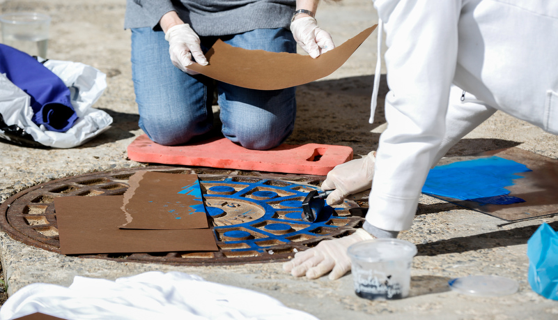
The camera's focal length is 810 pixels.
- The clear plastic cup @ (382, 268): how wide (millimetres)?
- 110 millimetres
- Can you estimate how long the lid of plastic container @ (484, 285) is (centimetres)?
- 11.9 centimetres
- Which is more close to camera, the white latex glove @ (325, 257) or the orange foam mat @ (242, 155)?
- the white latex glove
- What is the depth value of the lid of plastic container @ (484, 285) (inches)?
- 53.6 inches
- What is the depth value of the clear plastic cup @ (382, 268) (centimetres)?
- 131.0 centimetres
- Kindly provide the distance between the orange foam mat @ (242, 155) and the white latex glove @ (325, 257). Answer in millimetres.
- 601 millimetres
